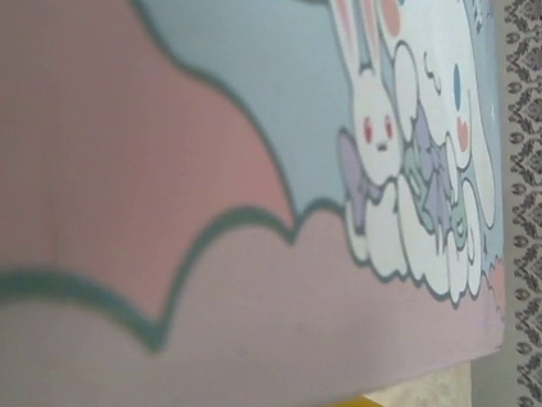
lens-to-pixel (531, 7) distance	60.9 centimetres
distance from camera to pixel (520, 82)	60.9 centimetres
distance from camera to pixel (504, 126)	61.3 centimetres
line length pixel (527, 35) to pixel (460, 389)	40.6 centimetres
